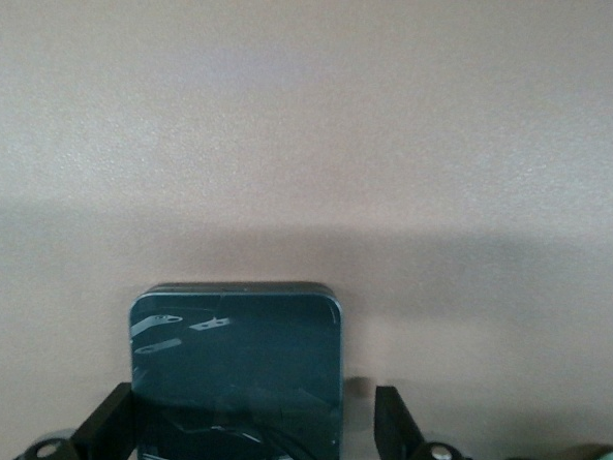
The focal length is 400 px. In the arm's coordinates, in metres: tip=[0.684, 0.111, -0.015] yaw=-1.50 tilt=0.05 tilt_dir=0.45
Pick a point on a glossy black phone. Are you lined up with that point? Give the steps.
Glossy black phone: pixel (237, 353)
Going straight down, the gripper lands at: (261, 395)
Error right in the picture ~ -0.006 m
Error up in the picture ~ 0.027 m
Picture right, in the arm's axes = (cos(yaw), sin(yaw)) = (cos(-1.50), sin(-1.50)) = (0.071, -0.997)
Picture up, in the arm's axes = (-sin(yaw), cos(yaw)) = (0.997, 0.071)
Move = error right * picture right + error up * picture up = -0.006 * (0.071, -0.997) + 0.027 * (0.997, 0.071) = (0.026, 0.008) m
Target = tip + move = (0.684, 0.111) + (0.026, 0.008) = (0.710, 0.119) m
Distance to move = sqrt(0.026**2 + 0.008**2) = 0.027 m
Lined up (within 0.02 m)? 0.027 >= 0.02, so no
